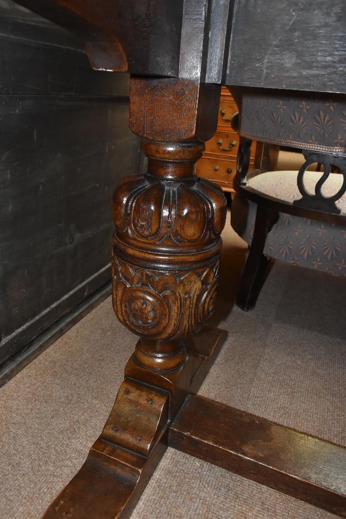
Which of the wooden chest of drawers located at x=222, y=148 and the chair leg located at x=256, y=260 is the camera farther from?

the wooden chest of drawers

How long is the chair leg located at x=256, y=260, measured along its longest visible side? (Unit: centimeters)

around 35.9 cm

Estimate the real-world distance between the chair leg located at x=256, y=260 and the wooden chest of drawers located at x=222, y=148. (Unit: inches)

around 49.1 in

